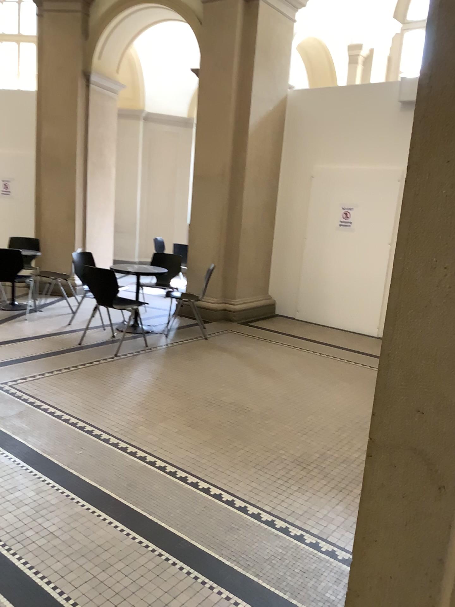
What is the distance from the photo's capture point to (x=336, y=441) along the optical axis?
3350mm

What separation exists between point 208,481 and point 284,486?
413 millimetres

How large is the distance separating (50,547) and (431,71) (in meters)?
2.20

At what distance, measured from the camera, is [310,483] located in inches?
110

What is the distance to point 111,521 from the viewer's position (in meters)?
2.33

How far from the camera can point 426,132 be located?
0.88 m

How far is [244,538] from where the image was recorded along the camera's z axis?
2279mm

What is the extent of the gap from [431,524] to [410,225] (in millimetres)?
558

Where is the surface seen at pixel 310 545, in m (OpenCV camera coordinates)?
(0.37, 1.09, 2.26)

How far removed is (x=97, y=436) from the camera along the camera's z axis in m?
3.14

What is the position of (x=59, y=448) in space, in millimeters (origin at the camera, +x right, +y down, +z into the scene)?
(-993, 858, 2961)

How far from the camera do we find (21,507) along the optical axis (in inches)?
93.8

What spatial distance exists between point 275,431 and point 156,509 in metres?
1.19

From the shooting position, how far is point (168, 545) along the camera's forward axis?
2197 mm

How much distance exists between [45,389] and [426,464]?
3.43 metres

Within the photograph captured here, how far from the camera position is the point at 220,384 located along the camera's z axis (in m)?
4.26

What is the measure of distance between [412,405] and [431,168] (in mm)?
433

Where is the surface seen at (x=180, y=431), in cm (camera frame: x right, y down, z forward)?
(-32, 85, 331)
